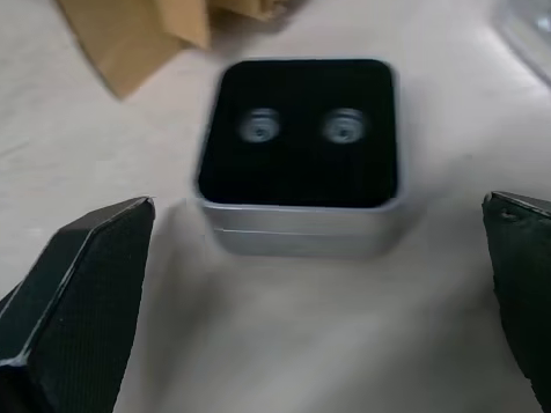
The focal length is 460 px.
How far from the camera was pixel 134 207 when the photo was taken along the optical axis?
9.0cm

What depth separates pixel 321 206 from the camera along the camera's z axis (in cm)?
8.7

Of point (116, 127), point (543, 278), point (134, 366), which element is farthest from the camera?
point (116, 127)

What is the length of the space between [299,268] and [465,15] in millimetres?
97

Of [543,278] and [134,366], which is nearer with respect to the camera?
[543,278]

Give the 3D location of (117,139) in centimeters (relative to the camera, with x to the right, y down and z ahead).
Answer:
(-4.4, -1.9, 12.8)

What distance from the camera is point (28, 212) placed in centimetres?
11.9

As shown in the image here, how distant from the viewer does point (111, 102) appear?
136mm

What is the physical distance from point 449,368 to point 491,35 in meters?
0.098

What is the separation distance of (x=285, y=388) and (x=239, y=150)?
0.048 meters

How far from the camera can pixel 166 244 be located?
109mm

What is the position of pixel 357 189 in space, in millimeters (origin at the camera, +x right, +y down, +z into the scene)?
(16, -3, 88)

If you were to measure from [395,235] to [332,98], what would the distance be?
0.034 m

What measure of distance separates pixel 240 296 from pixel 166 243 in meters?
0.023

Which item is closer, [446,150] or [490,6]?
[446,150]

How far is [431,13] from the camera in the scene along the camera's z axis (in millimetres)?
140

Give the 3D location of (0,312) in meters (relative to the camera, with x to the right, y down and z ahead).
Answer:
(-0.036, 0.014, 0.060)

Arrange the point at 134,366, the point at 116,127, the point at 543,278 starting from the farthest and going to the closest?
the point at 116,127 → the point at 134,366 → the point at 543,278

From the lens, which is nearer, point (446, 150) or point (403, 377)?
point (403, 377)

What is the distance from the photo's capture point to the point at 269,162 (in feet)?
0.306

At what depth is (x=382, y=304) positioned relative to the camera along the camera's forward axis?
9.7 cm

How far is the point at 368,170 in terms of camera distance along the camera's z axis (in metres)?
0.090

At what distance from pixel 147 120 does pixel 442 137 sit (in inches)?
3.18
